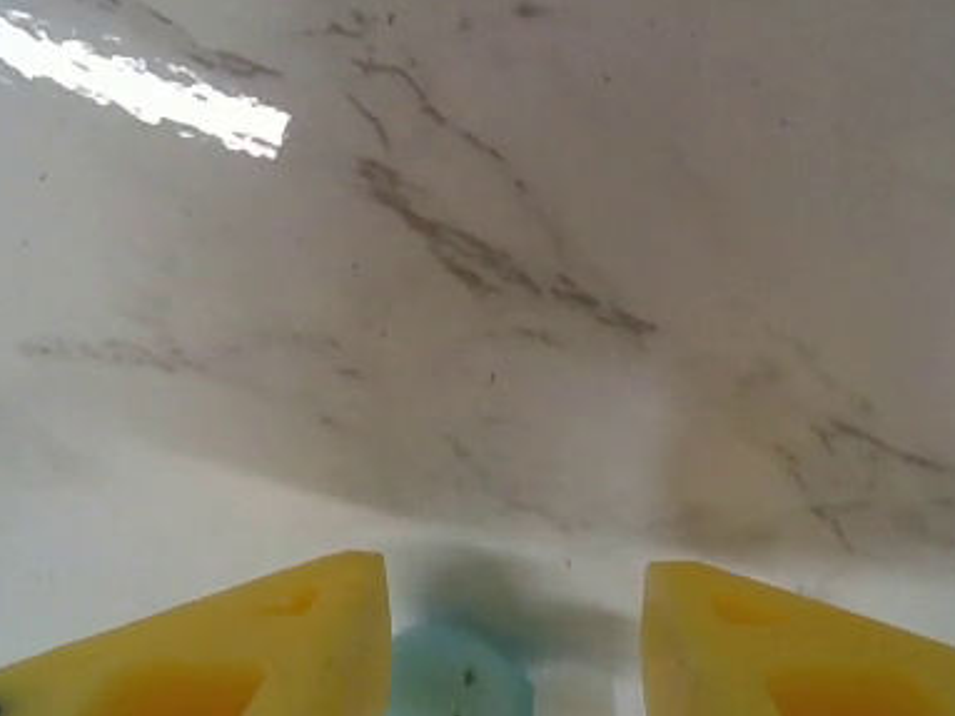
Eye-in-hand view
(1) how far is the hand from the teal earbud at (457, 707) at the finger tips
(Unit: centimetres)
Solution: 1.1
